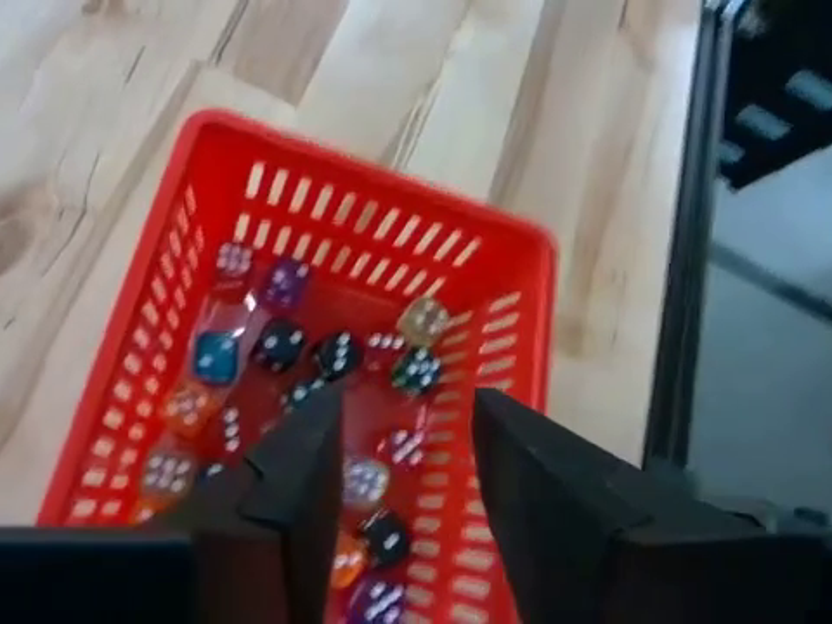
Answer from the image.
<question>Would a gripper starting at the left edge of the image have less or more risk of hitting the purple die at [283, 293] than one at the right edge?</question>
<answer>more</answer>
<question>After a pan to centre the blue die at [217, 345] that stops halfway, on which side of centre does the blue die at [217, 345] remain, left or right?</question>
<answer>left</answer>
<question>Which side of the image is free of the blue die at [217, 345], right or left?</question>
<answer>right</answer>
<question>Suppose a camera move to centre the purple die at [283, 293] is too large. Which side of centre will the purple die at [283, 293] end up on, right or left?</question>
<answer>right</answer>
